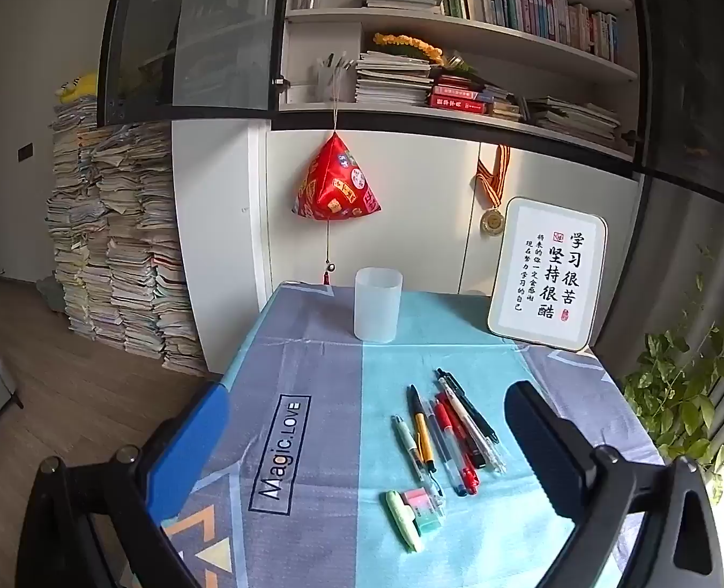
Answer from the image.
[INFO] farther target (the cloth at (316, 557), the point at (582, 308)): The point at (582, 308).
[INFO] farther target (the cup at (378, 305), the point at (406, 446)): The cup at (378, 305).
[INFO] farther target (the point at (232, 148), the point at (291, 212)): The point at (291, 212).
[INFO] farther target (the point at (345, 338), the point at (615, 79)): The point at (615, 79).
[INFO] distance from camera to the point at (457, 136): 70.3 cm.
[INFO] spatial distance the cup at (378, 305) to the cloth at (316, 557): 33.5 cm.
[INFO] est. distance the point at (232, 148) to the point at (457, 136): 53.8 cm.
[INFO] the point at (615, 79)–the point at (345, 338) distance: 108.8 cm.
